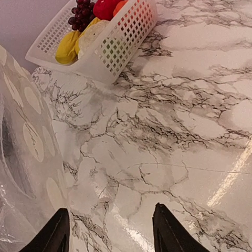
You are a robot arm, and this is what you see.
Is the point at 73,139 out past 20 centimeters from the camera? yes
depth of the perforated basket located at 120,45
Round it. 29 centimeters
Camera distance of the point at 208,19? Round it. 28 centimeters
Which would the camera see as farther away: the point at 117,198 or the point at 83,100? the point at 83,100
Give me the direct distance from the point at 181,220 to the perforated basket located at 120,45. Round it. 28 centimeters
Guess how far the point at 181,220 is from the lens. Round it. 19 centimeters
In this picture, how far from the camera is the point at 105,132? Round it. 30 centimeters
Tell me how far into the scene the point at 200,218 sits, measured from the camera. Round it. 18 centimeters
